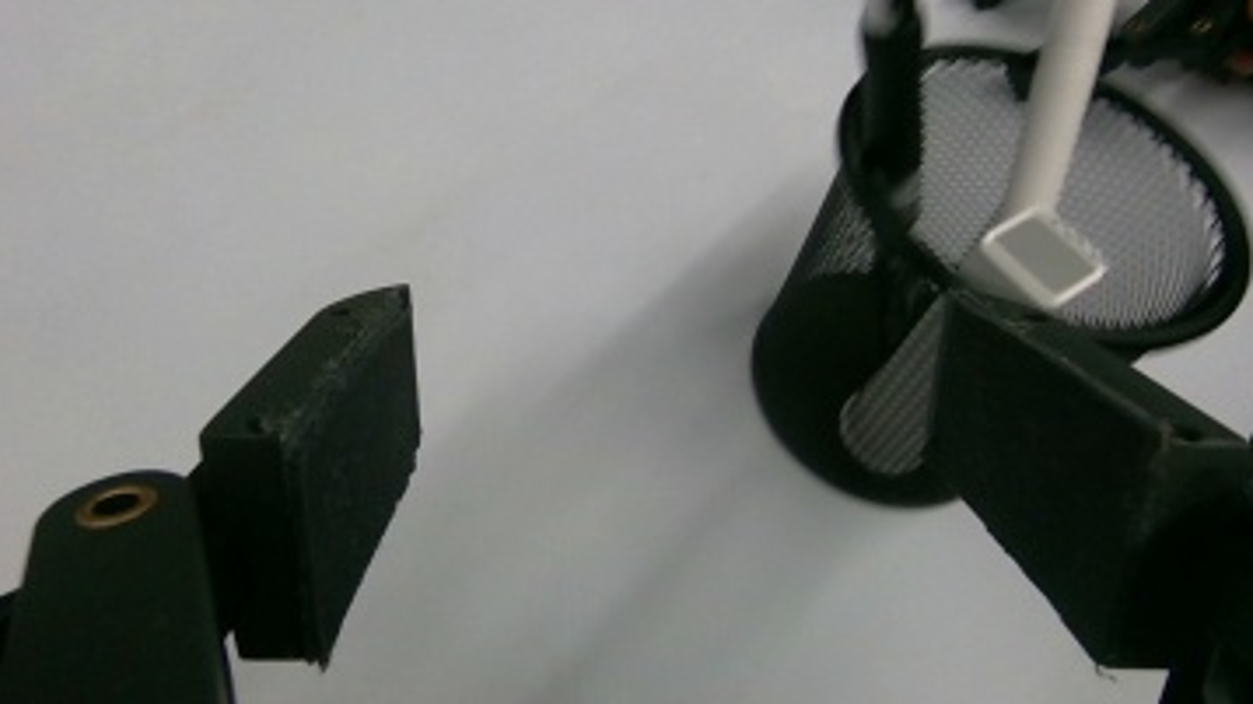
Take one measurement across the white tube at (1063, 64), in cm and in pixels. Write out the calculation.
True size ~ 1.3 cm
Edges: (1042, 59), (1096, 73)
Size in the image = sqrt((1096 - 1042)**2 + (73 - 59)**2) = 56 px
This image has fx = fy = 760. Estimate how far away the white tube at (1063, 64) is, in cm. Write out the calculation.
Depth = focal length * true size / size in the image = 760 * 1.3 / 56 = 17.6 cm
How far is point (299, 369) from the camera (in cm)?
7.7
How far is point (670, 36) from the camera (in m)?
0.343
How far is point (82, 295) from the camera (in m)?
0.239
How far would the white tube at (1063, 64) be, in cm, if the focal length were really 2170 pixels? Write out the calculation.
Depth = focal length * true size / size in the image = 2170 * 1.3 / 56 = 50.4 cm
